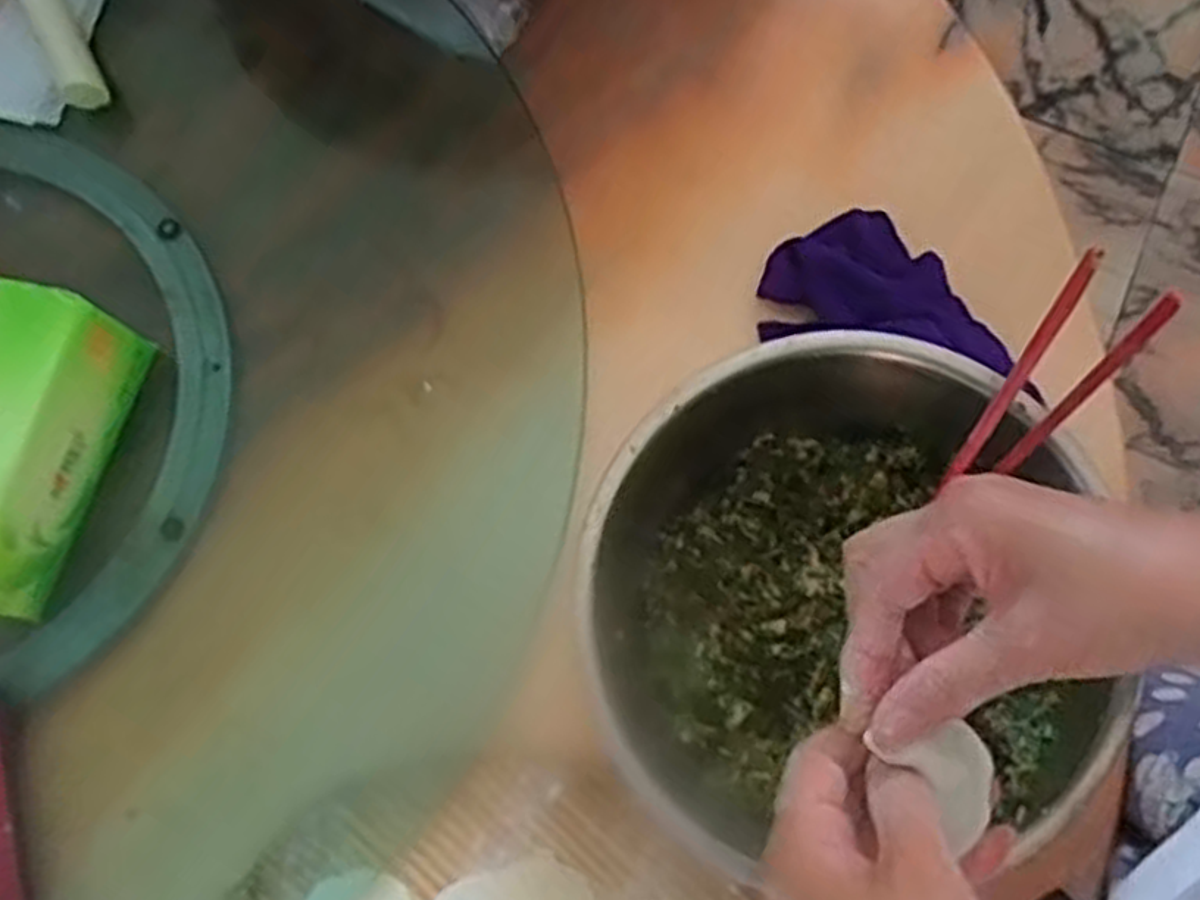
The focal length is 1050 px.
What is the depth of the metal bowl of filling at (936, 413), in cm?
51.1
